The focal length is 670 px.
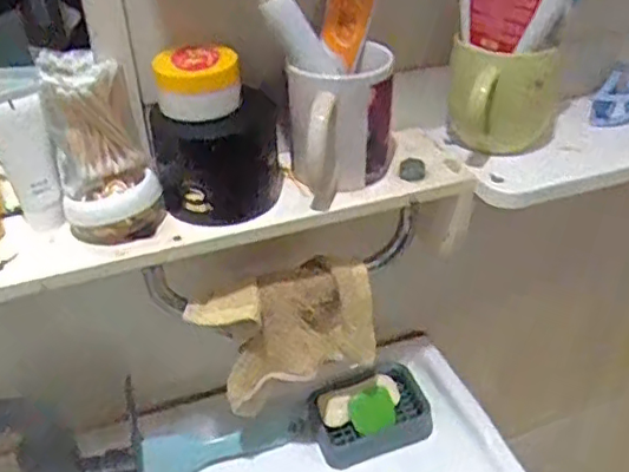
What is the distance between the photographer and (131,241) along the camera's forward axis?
468 millimetres

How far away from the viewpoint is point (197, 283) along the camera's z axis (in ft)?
1.823

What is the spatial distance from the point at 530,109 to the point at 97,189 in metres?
0.333

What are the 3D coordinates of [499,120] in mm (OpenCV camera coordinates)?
(154, -95, 558)

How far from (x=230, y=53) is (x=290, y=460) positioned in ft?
1.324

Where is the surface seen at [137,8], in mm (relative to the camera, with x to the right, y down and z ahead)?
(-121, -155, 460)

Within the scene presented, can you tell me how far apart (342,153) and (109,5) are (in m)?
0.189

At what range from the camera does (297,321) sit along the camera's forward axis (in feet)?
1.838

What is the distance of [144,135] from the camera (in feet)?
1.579

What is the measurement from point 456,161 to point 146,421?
1.265ft

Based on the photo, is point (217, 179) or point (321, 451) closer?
point (217, 179)

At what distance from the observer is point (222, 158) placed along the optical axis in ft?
1.572

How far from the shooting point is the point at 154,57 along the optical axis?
472 mm

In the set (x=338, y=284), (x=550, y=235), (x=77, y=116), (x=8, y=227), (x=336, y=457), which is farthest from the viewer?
(x=550, y=235)

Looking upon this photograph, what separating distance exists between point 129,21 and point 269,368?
297mm

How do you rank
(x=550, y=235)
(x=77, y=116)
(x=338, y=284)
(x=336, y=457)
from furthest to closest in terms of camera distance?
(x=550, y=235), (x=336, y=457), (x=338, y=284), (x=77, y=116)

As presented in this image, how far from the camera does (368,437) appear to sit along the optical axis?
666 millimetres

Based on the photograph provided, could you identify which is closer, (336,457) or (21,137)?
(21,137)

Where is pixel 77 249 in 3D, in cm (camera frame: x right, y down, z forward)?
(-16.4, 0.9, 46.5)

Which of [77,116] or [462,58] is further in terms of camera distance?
[462,58]

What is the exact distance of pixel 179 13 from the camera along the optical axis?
0.467 m

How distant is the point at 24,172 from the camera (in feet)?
1.509

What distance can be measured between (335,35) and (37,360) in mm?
401
